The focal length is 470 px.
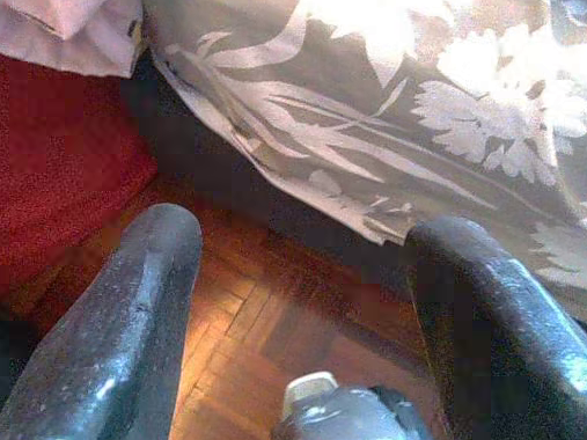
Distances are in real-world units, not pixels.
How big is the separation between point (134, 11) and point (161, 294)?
0.351 meters

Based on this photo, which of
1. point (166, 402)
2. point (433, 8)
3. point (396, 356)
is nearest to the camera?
point (166, 402)

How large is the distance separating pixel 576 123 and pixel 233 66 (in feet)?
0.734

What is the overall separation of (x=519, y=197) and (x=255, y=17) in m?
0.211

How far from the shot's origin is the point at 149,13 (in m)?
0.361

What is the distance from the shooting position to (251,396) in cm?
57.1

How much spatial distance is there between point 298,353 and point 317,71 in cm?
38.6

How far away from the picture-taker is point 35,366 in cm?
5.7

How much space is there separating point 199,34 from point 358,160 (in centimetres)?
15.2

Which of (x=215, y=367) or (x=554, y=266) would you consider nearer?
(x=554, y=266)

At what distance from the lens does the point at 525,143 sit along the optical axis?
275 mm

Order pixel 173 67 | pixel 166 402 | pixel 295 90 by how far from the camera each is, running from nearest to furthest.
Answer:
pixel 166 402 < pixel 295 90 < pixel 173 67

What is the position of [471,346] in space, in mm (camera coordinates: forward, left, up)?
(75, -28, -20)

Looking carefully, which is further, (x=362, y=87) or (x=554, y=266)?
(x=554, y=266)

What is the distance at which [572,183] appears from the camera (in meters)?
0.282

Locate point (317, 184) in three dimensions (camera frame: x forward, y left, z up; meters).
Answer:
(0.413, -0.022, 0.031)

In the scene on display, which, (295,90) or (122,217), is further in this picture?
(122,217)

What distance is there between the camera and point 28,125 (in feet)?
1.539

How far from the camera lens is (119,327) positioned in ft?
0.196

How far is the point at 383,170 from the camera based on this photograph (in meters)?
0.360

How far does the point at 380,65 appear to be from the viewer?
0.936 feet

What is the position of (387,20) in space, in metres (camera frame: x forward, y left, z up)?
(0.275, -0.056, 0.118)

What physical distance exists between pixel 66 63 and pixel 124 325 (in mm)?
377
